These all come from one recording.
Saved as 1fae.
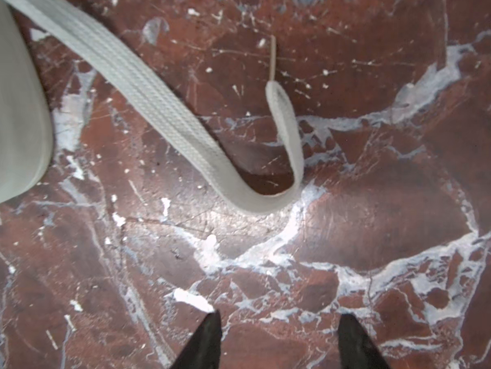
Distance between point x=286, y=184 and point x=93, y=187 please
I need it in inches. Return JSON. {"value_in": 3.9}
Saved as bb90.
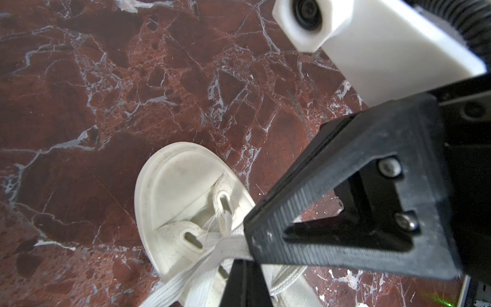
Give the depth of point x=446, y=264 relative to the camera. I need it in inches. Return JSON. {"value_in": 2.8}
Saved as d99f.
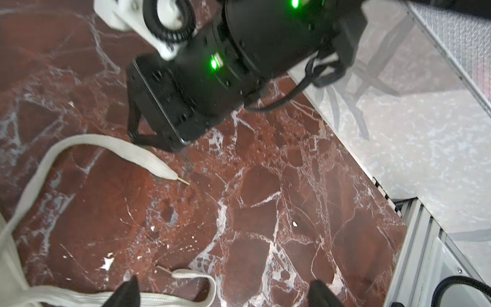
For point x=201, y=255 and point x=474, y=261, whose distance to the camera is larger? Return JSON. {"value": "point x=474, y=261"}
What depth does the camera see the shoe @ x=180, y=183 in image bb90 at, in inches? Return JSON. {"value_in": 5.8}
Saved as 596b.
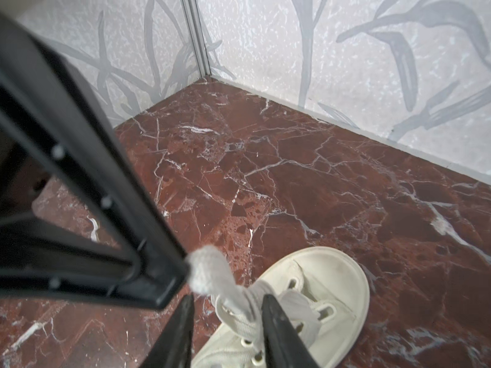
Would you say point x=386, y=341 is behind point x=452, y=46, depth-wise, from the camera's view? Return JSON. {"value": false}
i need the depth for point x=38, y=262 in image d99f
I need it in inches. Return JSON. {"value_in": 8.3}
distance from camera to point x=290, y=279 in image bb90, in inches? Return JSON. {"value_in": 5.2}
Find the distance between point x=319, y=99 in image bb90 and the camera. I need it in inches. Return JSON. {"value_in": 11.8}
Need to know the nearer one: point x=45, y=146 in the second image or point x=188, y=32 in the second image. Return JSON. {"value": "point x=45, y=146 in the second image"}
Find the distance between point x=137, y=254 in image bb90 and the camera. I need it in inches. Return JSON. {"value_in": 6.7}
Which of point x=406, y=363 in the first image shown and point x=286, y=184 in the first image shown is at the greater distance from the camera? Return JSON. {"value": "point x=406, y=363 in the first image shown"}
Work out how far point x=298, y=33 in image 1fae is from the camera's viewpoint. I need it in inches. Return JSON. {"value_in": 4.4}
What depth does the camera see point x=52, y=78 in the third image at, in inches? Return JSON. {"value_in": 10.5}
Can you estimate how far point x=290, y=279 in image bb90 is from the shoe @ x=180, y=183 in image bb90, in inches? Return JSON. {"value_in": 4.1}
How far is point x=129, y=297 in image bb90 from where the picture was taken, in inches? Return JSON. {"value_in": 6.3}
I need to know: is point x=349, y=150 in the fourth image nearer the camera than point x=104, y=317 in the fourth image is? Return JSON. {"value": false}
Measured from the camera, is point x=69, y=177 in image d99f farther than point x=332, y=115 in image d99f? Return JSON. {"value": false}
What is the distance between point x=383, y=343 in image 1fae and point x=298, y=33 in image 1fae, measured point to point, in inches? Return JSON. {"value_in": 6.7}
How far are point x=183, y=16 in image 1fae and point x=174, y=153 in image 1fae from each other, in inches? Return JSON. {"value_in": 2.3}
